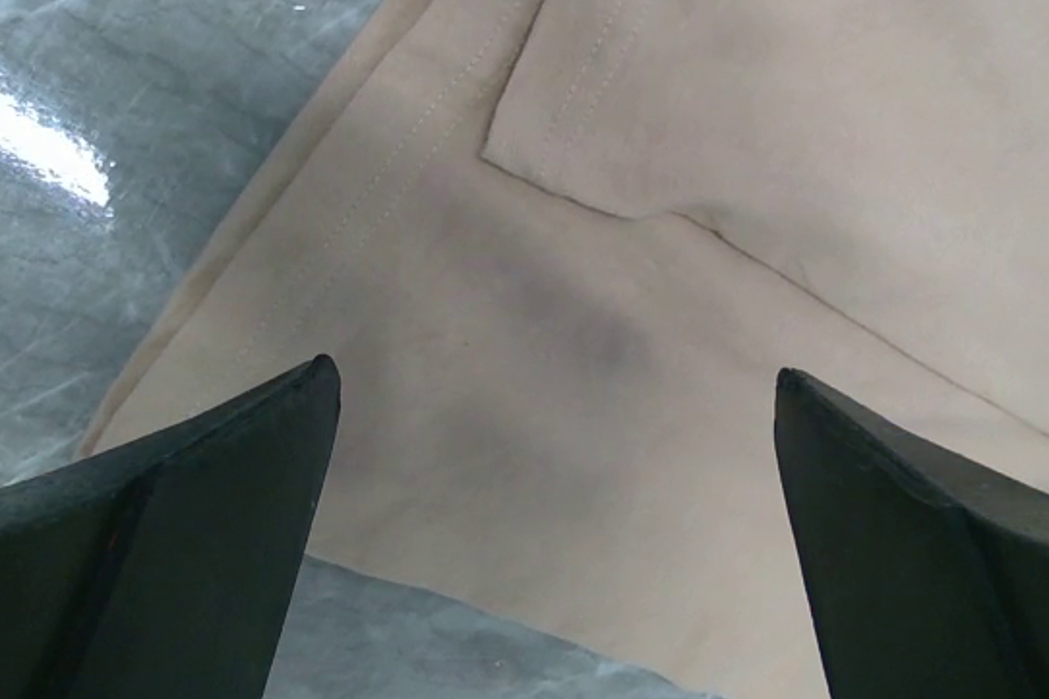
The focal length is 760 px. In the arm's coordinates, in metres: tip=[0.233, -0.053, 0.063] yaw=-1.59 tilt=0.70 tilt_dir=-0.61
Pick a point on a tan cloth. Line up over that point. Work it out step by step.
Tan cloth: pixel (554, 461)
Going straight down, the gripper lands at: (474, 299)
Offset right in the picture: about 0.023 m
Offset up in the picture: about -0.054 m
Picture right, in the arm's axes = (cos(yaw), sin(yaw)) = (cos(-1.59), sin(-1.59)) = (-0.019, -1.000)
Picture up, in the arm's axes = (-sin(yaw), cos(yaw)) = (1.000, -0.019)
Move = offset right * picture right + offset up * picture up = 0.023 * (-0.019, -1.000) + (-0.054) * (1.000, -0.019) = (-0.054, -0.022) m
Target = tip + move = (0.233, -0.053) + (-0.054, -0.022) = (0.179, -0.075) m
Distance to move = sqrt((-0.054)^2 + (-0.022)^2) = 0.058 m
Lined up to begin with (within 0.02 m)? 0.058 >= 0.02, so no
